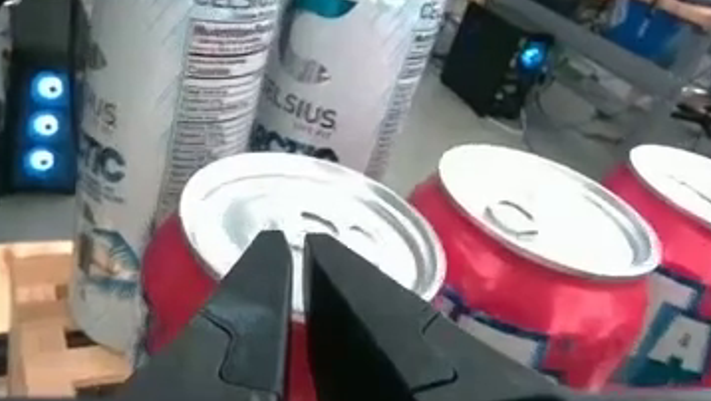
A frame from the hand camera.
Question: In this picture, how far from the camera is the point at (x=360, y=382)? Use centimetres.
Answer: About 7.6 cm.

Question: In this image, which is closer: the point at (x=54, y=132) or the point at (x=487, y=181)?
Answer: The point at (x=487, y=181).

Question: how far is it the point at (x=483, y=24) to the point at (x=640, y=82)
Use centimetres.
Answer: About 77.9 cm.

Question: What's the depth of the point at (x=211, y=253) in this frame? Use centimetres.
Answer: About 11.6 cm.

